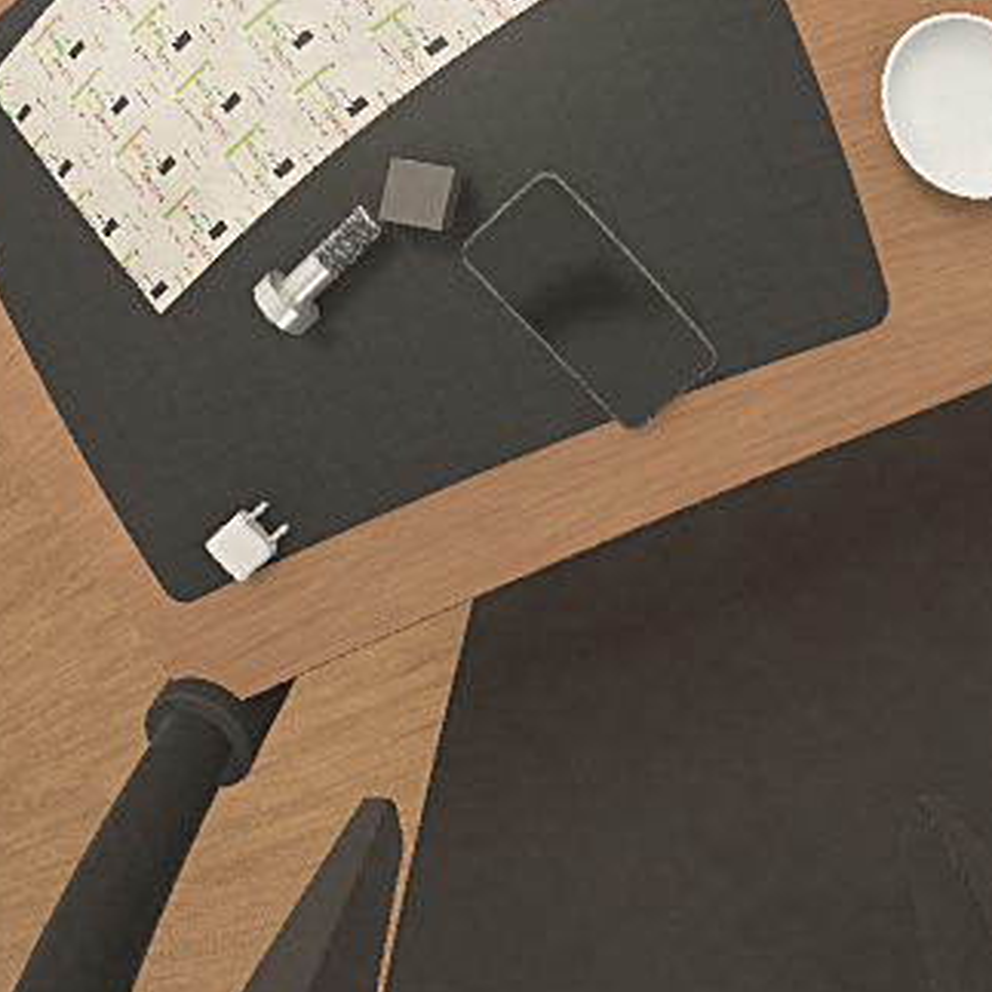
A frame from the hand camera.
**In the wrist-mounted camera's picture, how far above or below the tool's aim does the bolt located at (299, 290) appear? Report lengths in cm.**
up 6.8

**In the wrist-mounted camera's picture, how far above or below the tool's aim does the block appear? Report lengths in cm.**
up 11.2

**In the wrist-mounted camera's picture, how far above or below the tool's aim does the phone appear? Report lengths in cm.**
up 5.1

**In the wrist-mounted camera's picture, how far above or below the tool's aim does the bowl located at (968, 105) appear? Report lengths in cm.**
up 17.8

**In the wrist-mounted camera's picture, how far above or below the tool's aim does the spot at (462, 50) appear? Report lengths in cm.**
up 19.1

